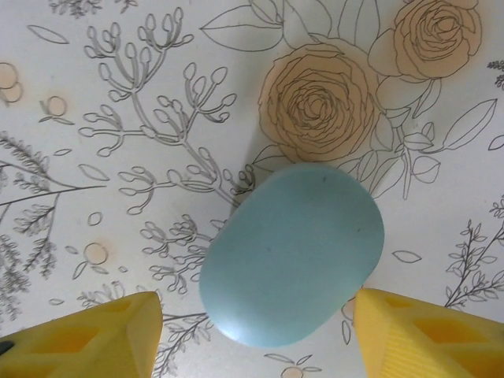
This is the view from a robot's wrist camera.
<question>Where in the image can you see a pale-blue charging case?</question>
<answer>(x=295, y=236)</answer>
